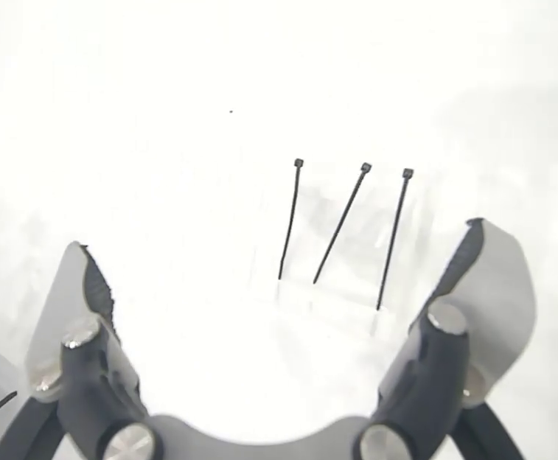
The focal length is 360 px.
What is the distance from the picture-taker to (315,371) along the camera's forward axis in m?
0.244

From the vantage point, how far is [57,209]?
14.45 inches

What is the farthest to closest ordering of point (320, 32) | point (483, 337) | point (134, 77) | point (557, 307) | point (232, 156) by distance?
point (134, 77)
point (232, 156)
point (320, 32)
point (557, 307)
point (483, 337)

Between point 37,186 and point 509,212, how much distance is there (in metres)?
0.454

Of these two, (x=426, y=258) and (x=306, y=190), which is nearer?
(x=426, y=258)

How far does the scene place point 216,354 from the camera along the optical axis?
283 mm

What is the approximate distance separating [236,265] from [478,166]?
0.576 feet

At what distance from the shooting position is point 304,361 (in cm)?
24.7

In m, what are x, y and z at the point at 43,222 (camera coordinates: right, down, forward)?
(-0.276, -0.009, 0.381)

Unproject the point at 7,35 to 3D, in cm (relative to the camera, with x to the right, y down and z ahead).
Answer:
(-31.7, -22.8, 37.5)

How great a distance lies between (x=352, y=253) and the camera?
225 millimetres

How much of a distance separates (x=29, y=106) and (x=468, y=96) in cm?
44.0

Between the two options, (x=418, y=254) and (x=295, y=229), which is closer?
(x=418, y=254)

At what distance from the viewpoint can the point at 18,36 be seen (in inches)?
14.45

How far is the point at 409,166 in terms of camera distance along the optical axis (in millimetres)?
206

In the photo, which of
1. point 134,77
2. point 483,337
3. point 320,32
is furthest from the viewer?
point 134,77

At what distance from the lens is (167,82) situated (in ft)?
0.918

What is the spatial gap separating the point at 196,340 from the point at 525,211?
10.08 inches

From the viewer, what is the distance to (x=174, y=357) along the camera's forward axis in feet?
1.006

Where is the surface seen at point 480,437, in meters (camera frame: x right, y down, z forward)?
(0.046, 0.047, 0.076)

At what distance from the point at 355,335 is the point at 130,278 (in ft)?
0.727

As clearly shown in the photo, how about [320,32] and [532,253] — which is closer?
[532,253]

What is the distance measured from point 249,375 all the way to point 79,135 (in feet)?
0.956
